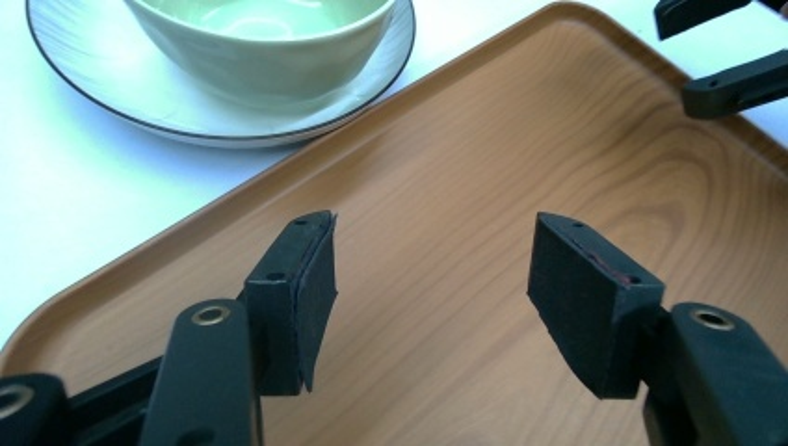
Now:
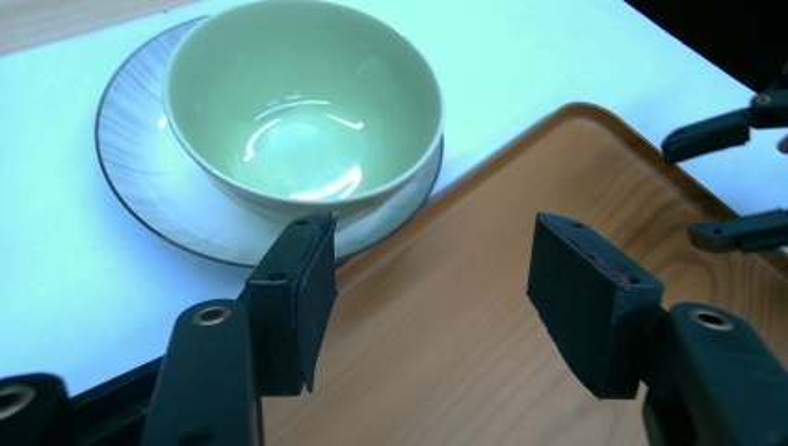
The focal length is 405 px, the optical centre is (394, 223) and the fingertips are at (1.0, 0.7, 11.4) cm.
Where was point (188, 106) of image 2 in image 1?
out of view
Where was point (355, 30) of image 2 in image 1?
out of view
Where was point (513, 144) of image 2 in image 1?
[494, 38]
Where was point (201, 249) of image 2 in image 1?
[169, 125]
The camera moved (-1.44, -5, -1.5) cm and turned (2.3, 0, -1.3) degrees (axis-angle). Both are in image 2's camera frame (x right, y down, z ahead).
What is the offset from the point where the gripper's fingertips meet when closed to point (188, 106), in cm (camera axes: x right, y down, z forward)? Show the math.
Same point in image 1: out of view, so can't triangulate
Depth by eye ≈ 18.3 cm
Right of the camera = (x - centre x) · depth / focal length = (188 - 394) · 18.3 / 405 = -9.3 cm
Down from the camera = (y - centre y) · depth / focal length = (106 - 223) · 18.3 / 405 = -5.3 cm
From the fingertips = (right, down, depth) - fingertips = (-9.3, -5.3, 18.3) - (1.0, 0.7, 11.4) = (-10.3, -6.0, 6.9) cm
Between the fingers? no
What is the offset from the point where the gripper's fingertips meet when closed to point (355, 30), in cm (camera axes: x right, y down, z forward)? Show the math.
Same point in image 1: out of view, so can't triangulate
Depth by eye ≈ 21.3 cm
Right of the camera = (x - centre x) · depth / focal length = (355 - 394) · 21.3 / 405 = -2.1 cm
Down from the camera = (y - centre y) · depth / focal length = (30 - 223) · 21.3 / 405 = -10.2 cm
From the fingertips = (right, down, depth) - fingertips = (-2.1, -10.2, 21.3) - (1.0, 0.7, 11.4) = (-3.1, -10.9, 9.9) cm
Between the fingers? no
